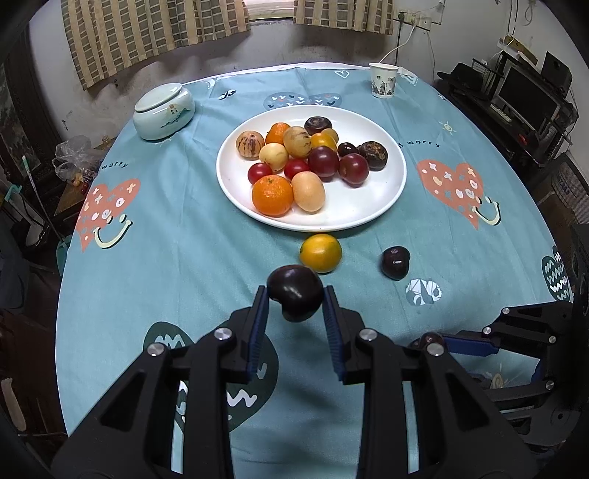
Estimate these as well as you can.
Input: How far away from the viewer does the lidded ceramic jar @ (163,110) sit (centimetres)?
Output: 32.0 cm.
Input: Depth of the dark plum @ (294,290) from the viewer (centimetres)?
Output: 11.1 cm.
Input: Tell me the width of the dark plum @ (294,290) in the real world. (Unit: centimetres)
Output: 2.5 cm.
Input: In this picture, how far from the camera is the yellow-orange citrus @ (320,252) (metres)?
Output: 0.209 m.
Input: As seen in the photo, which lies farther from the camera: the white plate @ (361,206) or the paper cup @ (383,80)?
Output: The paper cup.
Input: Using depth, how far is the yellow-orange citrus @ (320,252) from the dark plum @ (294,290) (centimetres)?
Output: 10.1 cm.
